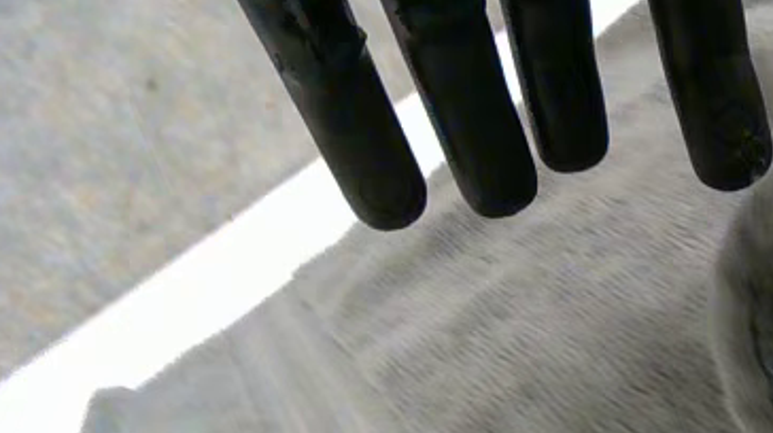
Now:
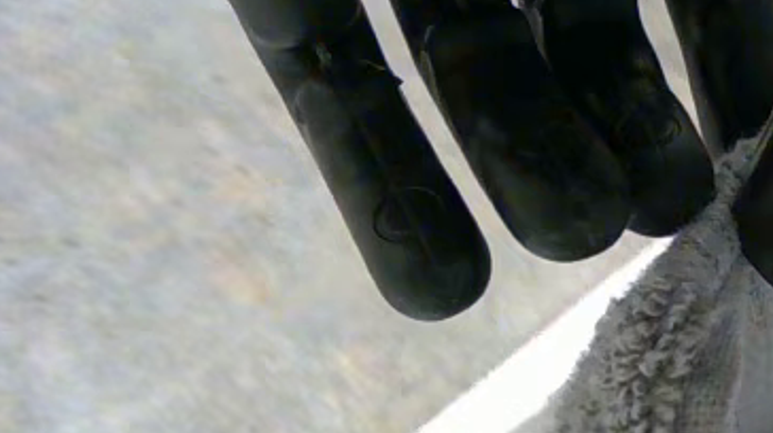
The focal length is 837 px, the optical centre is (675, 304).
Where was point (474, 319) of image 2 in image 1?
[217, 162]
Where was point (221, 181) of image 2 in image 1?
out of view
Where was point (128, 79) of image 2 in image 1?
out of view
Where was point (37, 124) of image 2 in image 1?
out of view
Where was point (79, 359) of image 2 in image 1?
out of view
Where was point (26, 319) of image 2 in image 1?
out of view
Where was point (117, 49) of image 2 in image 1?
out of view
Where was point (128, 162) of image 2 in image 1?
out of view
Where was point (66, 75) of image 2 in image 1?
out of view
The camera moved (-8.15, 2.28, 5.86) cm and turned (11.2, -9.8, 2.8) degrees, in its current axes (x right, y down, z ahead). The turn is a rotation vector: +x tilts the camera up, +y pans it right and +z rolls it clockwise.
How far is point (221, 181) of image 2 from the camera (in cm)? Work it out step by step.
Match in image 1: out of view, so can't triangulate
Depth by eye ~ 51.6 cm
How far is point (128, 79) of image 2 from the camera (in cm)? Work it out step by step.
Match in image 1: out of view, so can't triangulate
Depth by eye ~ 49.3 cm
